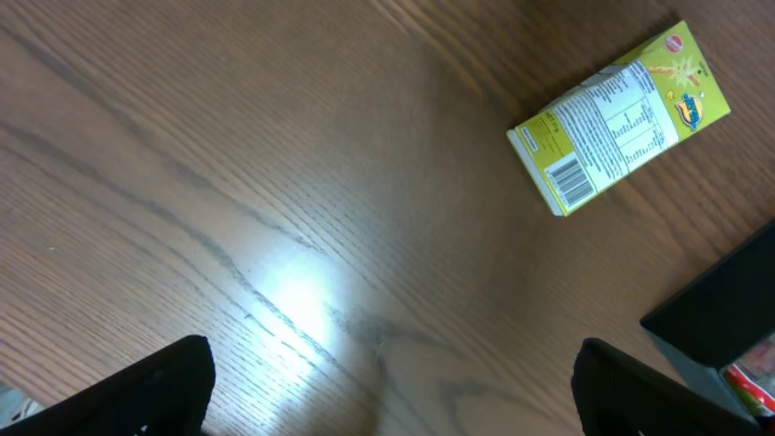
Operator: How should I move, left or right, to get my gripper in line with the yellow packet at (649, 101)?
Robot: Right, as far as I can tell.
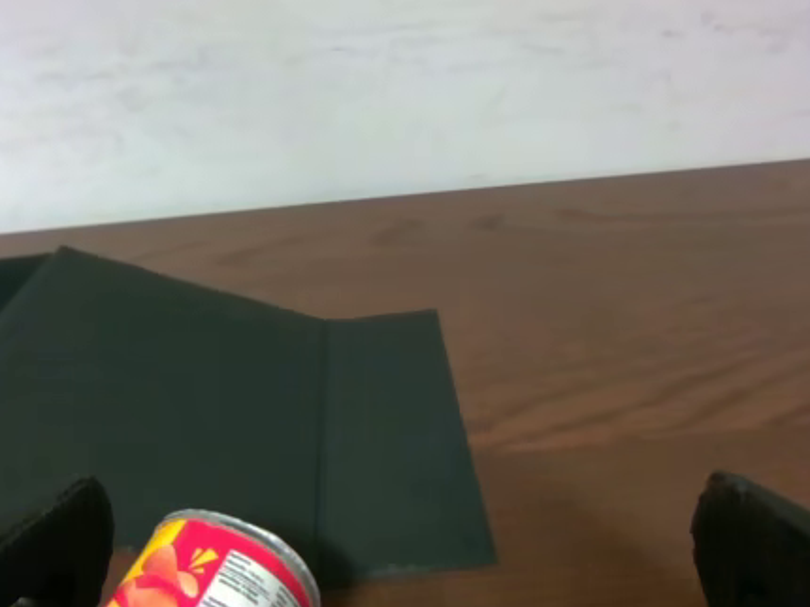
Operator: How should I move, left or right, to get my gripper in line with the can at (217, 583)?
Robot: Left, as far as I can tell.
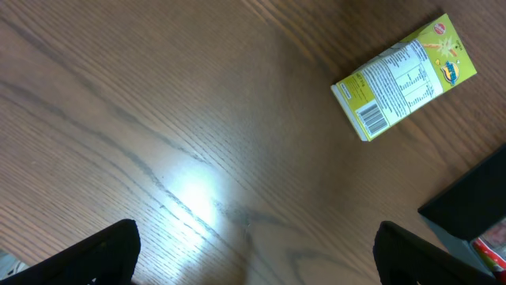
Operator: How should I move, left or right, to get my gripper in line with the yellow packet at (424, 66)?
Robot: Right, as far as I can tell.
